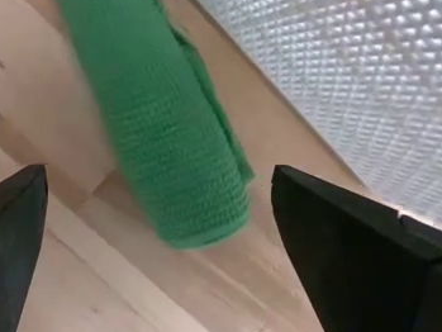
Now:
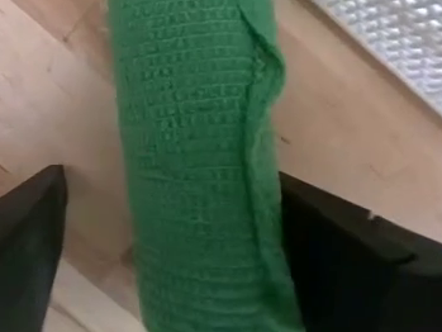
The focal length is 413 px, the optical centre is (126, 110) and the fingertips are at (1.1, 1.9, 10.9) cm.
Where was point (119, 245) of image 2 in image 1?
[93, 183]
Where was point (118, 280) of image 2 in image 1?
[91, 209]
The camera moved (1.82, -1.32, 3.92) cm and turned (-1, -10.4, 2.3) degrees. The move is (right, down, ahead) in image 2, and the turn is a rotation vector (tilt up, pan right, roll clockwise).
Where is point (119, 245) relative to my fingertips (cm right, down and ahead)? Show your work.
Match in image 1: (93, 183)
Lens distortion: small
With the camera's turn undone = (93, 183) rotated by (1, 10.4, -2.3) degrees = (171, 176)
Shift in y = 176 - 245 = -69 px
Pixels from centre = 176 - 110 = 66 px
Depth = (focal length * move down - pixels from centre * move ahead) / shift = (413 * (-1.32) - 66 * 3.92) / (-69) = (-545.16 - 258.72) / (-69) = -803.88 / (-69) = 11.7 cm
Right of the camera = (x - centre x) * depth / focal length = (119 - 126) * 11.7 / 413 = -0.2 cm
Down from the camera = (y - centre y) * depth / focal length = (245 - 110) * 11.7 / 413 = 3.8 cm
Offset = (right, down, depth) - fingertips = (-0.2, 3.8, 11.7) - (1.1, 1.9, 10.9) = (-1.3, 1.9, 0.8) cm
Between the fingers? no
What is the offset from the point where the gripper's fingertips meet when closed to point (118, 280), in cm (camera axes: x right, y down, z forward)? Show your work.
Match in image 1: (91, 209)
Lens distortion: small
With the camera's turn undone = (91, 209) rotated by (1, 10.4, -2.3) degrees = (170, 201)
Shift in y = 201 - 280 = -79 px
Pixels from centre = 201 - 110 = 91 px
Depth = (focal length * move down - pixels from centre * move ahead) / shift = (413 * (-1.32) - 91 * 3.92) / (-79) = (-545.16 - 356.72) / (-79) = -901.88 / (-79) = 11.4 cm
Right of the camera = (x - centre x) * depth / focal length = (118 - 126) * 11.4 / 413 = -0.2 cm
Down from the camera = (y - centre y) * depth / focal length = (280 - 110) * 11.4 / 413 = 4.7 cm
Offset = (right, down, depth) - fingertips = (-0.2, 4.7, 11.4) - (1.1, 1.9, 10.9) = (-1.3, 2.8, 0.5) cm
Between the fingers? no
